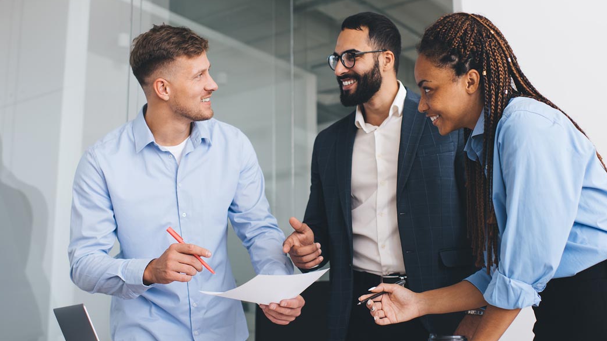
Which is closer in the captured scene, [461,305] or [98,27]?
[461,305]

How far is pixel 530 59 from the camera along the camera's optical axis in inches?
112

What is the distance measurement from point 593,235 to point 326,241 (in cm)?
120

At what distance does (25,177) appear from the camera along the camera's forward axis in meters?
2.88

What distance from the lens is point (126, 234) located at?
206cm

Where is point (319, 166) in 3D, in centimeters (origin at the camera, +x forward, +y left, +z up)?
(243, -6, 2)

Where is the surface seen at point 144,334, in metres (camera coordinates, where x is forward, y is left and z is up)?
(1.96, 0.47, -0.48)

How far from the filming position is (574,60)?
2.71 meters

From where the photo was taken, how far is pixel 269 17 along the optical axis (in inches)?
168

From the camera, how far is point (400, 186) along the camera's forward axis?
218 cm

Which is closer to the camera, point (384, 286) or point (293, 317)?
point (384, 286)

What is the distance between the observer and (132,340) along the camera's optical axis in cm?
196

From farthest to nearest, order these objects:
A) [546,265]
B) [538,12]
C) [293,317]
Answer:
[538,12] → [293,317] → [546,265]

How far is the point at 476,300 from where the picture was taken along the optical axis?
4.89ft

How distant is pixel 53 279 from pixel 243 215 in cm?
114

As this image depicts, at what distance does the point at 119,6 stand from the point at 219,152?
148cm

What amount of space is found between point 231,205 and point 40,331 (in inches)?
47.0

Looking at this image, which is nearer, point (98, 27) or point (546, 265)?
point (546, 265)

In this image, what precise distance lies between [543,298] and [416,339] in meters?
0.78

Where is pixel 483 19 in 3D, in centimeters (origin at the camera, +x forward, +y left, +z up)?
(162, -45, 37)

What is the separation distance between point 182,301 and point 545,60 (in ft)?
5.96

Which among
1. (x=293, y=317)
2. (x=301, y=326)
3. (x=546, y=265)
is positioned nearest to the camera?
(x=546, y=265)

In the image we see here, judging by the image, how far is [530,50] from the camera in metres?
2.84
